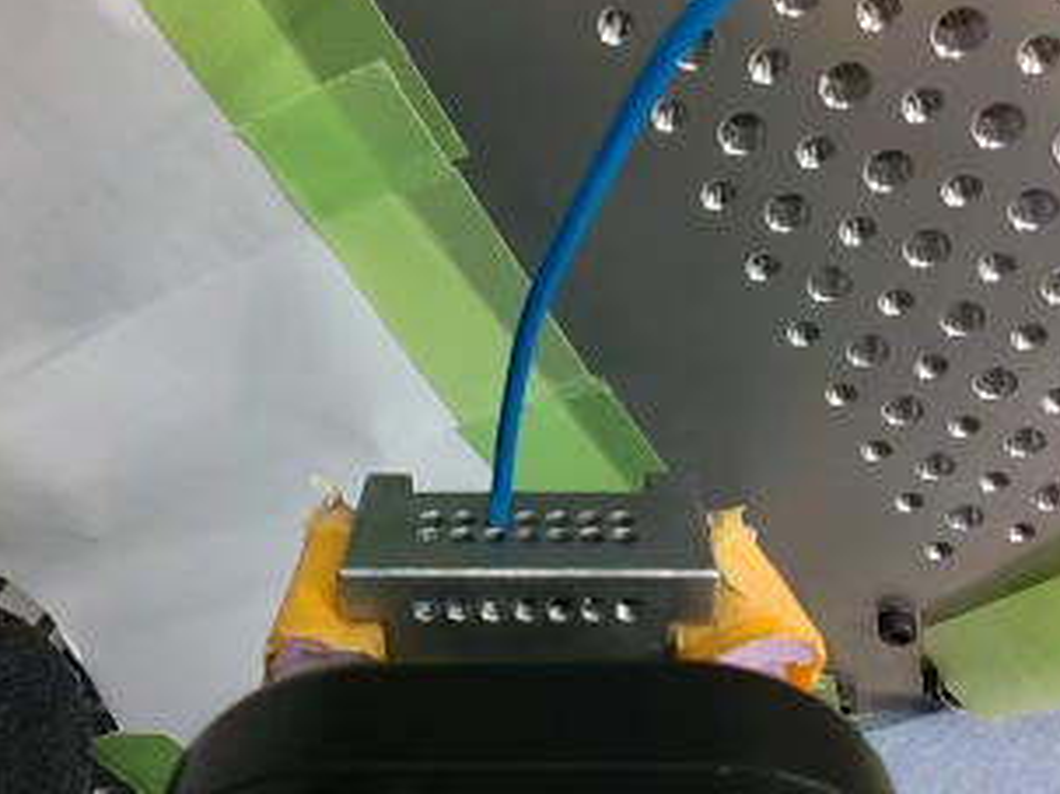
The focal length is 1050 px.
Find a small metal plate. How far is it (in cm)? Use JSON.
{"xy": [533, 557], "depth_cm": 11.3}
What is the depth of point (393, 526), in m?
0.119
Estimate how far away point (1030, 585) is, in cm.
27.4
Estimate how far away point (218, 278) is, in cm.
25.7
